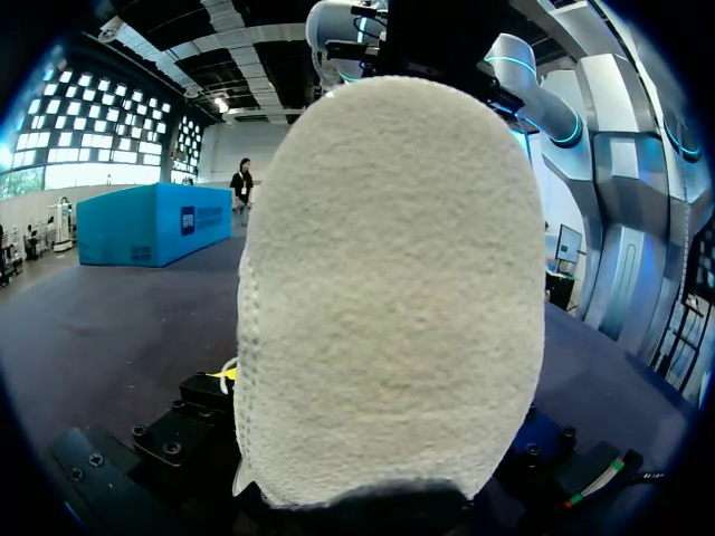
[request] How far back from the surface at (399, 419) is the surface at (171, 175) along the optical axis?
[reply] 186.1 in
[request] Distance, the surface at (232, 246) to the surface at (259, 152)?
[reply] 273.1 in
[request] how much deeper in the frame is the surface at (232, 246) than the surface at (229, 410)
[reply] 17.5 in
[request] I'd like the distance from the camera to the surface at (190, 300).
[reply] 8.2 in
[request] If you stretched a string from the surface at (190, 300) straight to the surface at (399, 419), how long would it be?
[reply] 9.9 in
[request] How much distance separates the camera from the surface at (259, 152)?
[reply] 232.9 in
